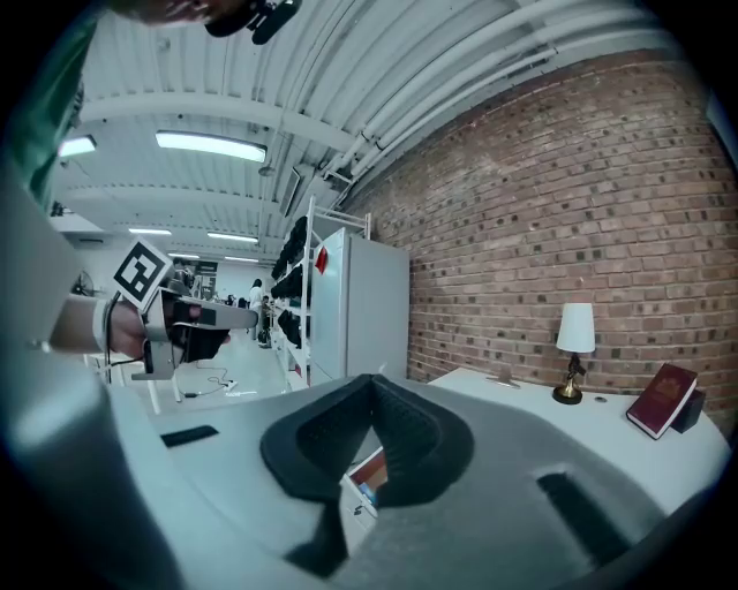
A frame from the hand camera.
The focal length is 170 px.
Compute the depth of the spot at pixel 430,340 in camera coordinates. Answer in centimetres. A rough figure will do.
111 cm
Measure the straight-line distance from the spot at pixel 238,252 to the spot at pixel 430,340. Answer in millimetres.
5502 mm
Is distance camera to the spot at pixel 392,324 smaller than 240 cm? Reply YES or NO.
YES
